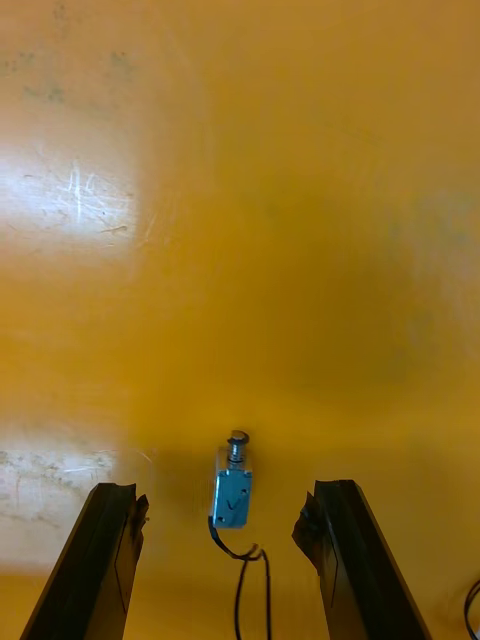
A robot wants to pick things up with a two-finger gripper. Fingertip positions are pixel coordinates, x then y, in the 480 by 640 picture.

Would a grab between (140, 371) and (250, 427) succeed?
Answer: No

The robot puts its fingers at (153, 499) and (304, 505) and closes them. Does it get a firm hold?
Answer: Yes

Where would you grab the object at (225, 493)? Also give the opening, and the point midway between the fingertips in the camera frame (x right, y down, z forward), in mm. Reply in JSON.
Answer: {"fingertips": [[179, 477], [283, 480]], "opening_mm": 32, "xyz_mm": [0, 52, 121]}

